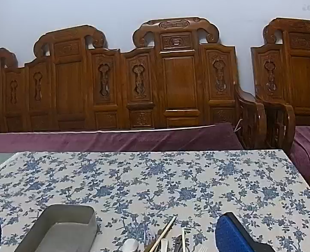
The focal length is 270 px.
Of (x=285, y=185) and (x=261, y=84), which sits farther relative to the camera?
(x=261, y=84)

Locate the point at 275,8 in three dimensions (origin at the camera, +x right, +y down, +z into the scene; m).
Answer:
(0.782, -0.733, 1.422)

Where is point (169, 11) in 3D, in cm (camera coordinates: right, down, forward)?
(11.3, -69.7, 152.3)

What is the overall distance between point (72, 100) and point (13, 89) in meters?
0.500

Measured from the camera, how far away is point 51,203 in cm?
65.9

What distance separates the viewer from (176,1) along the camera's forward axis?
1.501 m

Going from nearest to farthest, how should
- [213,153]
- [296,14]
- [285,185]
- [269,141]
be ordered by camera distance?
[285,185]
[213,153]
[269,141]
[296,14]

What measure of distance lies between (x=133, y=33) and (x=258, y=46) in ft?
2.543

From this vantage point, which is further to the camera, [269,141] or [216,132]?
[216,132]

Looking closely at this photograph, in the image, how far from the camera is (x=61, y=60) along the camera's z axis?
1.644 meters

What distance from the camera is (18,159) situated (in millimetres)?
951

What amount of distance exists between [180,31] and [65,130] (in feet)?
3.171

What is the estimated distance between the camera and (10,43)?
169.1cm

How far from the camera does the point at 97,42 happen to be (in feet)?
5.267

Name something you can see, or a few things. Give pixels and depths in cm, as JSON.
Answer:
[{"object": "white spoon", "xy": [128, 251], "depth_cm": 47.2}, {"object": "empty metal tray", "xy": [55, 247], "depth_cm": 49.0}]

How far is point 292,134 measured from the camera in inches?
37.66

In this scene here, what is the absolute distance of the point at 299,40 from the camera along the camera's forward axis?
1.418 metres

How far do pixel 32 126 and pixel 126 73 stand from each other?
76.2 cm
